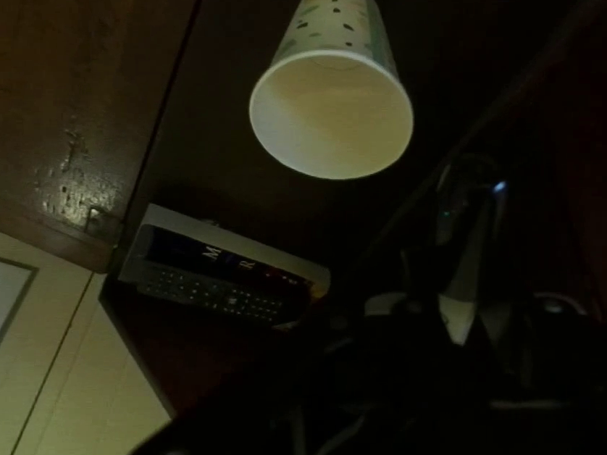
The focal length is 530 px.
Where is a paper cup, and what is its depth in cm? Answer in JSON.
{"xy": [331, 112], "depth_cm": 31.9}
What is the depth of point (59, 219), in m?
0.523
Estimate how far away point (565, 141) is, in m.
0.348
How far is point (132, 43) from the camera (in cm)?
38.6
